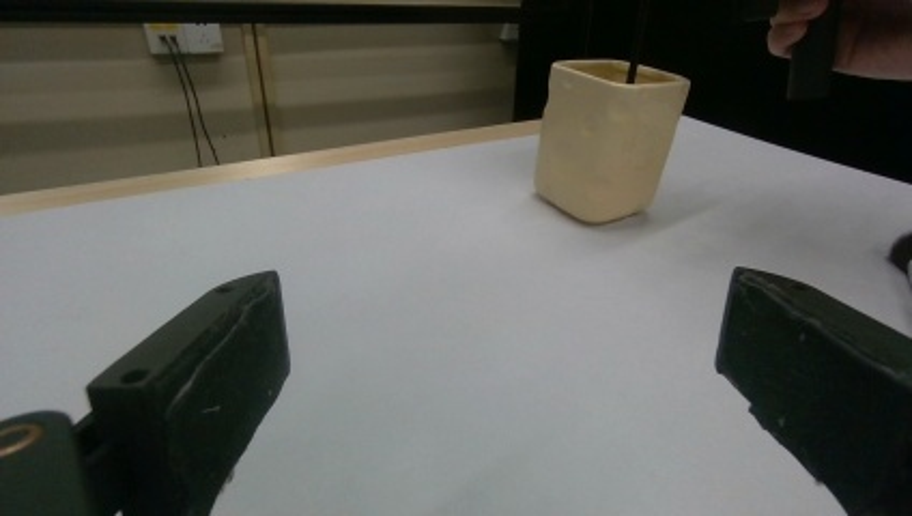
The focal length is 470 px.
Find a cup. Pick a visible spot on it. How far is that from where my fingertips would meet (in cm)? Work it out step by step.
Where the fingertips would meet: at (496, 289), depth ≈ 11.4 cm
Cup: at (609, 121), depth ≈ 32.0 cm
Forward = object depth − fingertip depth = 32.0 − 11.4 = 20.6 cm
Right of the fingertips ≈ 9.5 cm
Down from the fingertips ≈ -10.2 cm
Distance = √(forward² + right² + down²) = √(20.6² + 9.5² + (-10.2)²) = 24.9 cm
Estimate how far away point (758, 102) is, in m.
0.941
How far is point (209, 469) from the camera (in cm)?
6.6
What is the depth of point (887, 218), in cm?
41.8
